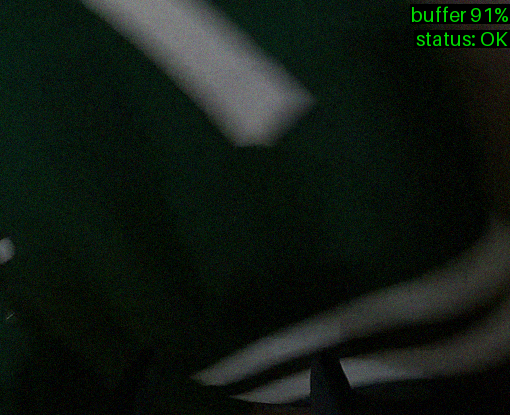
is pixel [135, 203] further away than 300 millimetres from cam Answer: no
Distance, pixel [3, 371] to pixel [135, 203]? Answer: about 226 millimetres
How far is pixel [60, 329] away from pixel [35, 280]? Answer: about 37 millimetres
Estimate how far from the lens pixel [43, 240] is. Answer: about 206 millimetres
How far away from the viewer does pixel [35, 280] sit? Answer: about 221 millimetres
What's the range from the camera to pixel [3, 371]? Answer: about 268 millimetres
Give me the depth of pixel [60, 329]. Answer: about 230 millimetres
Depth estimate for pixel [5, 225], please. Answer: about 214 millimetres
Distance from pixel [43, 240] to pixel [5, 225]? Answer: about 35 millimetres
